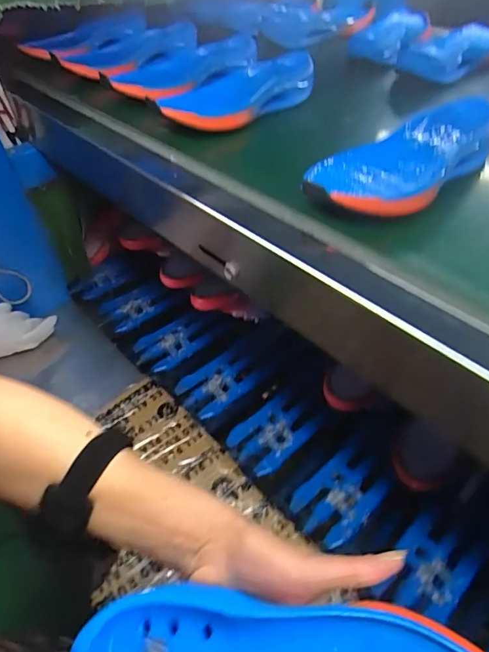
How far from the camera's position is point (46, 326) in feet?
2.713

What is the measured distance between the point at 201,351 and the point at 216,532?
1.866 ft

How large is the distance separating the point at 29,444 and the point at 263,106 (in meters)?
0.486

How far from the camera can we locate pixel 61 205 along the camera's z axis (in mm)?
965

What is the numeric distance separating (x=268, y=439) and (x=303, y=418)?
2.71 inches

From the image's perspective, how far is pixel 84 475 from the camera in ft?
1.005

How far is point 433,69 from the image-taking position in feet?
1.984

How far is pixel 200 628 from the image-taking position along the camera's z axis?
10.22 inches

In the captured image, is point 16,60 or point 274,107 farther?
point 16,60

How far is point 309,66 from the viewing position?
60.6 cm

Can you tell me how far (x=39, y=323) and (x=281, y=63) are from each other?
0.586 metres

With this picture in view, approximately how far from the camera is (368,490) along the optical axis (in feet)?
2.128

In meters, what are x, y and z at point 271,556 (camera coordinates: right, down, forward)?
(0.017, 0.143, 0.275)

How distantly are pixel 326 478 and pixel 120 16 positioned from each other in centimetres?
83.1

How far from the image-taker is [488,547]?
1.913 ft

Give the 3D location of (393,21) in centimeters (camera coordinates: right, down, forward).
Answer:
(25.4, -51.7, 75.7)

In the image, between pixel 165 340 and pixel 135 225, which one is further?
pixel 135 225

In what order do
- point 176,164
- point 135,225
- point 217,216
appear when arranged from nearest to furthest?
point 217,216
point 176,164
point 135,225

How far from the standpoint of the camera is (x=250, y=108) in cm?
54.6

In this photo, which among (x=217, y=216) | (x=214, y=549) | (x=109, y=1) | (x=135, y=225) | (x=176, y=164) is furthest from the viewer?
(x=135, y=225)

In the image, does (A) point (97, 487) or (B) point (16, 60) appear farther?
(B) point (16, 60)

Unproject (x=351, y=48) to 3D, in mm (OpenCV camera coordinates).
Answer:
(160, -414, 666)

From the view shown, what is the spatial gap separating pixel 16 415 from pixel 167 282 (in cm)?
55.2
